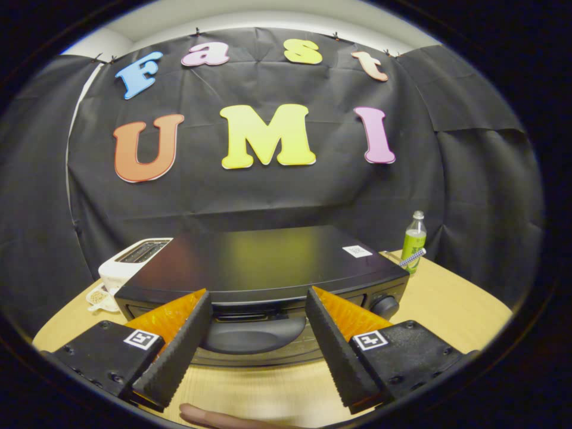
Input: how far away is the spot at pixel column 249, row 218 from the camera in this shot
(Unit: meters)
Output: 0.630
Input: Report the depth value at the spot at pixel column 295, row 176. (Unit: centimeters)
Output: 65.8
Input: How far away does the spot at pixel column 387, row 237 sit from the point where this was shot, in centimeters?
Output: 72.9
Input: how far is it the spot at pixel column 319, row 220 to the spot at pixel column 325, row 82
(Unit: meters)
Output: 0.714
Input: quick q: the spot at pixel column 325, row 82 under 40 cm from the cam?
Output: No
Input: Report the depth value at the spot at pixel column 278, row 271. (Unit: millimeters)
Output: 183
